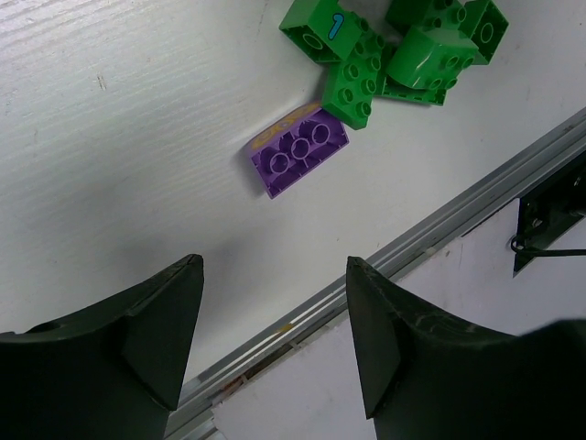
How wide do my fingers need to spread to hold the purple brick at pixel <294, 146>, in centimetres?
3.6 centimetres.
